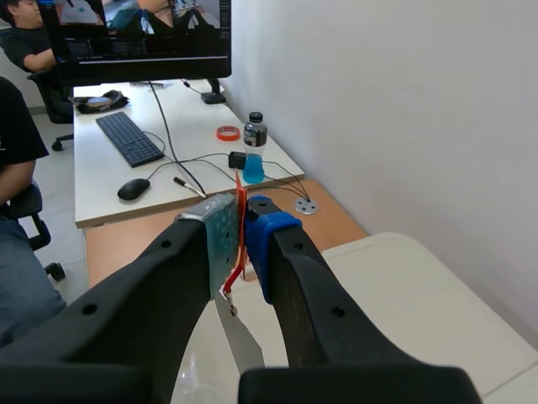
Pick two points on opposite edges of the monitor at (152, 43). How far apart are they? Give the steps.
Physical size ≈ 59.4 cm
Opposite edges: (50, 43), (230, 43)
Apparent size = 230 - 50 = 180 px
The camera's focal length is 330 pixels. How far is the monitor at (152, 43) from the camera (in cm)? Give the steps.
Depth = focal length × physical size / apparent size = 330 × 59.4 / 180 = 108.9 cm
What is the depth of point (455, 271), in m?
0.69
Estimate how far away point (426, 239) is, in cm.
73.6
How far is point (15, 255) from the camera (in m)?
0.95
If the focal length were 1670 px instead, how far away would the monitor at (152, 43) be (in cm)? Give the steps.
Depth = focal length × physical size / apparent size = 1670 × 59.4 / 180 = 551.1 cm
